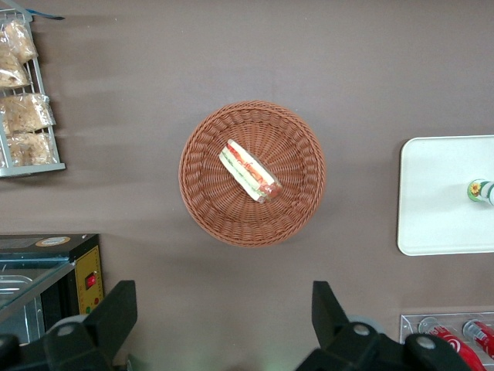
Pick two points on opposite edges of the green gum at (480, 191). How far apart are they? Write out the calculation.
True size ~ 4.7 cm
Edges: (480, 179), (480, 201)
Apparent size = 201 - 179 = 22 px
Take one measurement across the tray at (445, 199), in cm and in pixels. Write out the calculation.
True size ~ 25.7 cm
Edges: (445, 137), (445, 253)
Apparent size = 253 - 137 = 116 px
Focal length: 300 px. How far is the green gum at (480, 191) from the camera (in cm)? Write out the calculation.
Depth = focal length * true size / apparent size = 300 * 4.7 / 22 = 64.1 cm
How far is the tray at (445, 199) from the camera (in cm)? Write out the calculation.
Depth = focal length * true size / apparent size = 300 * 25.7 / 116 = 66.5 cm
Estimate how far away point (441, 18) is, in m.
0.59
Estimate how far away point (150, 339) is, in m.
0.68
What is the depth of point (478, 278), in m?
0.68
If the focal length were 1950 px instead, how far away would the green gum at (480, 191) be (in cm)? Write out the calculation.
Depth = focal length * true size / apparent size = 1950 * 4.7 / 22 = 416.6 cm
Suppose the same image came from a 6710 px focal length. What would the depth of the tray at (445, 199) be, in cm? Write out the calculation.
Depth = focal length * true size / apparent size = 6710 * 25.7 / 116 = 1486.6 cm
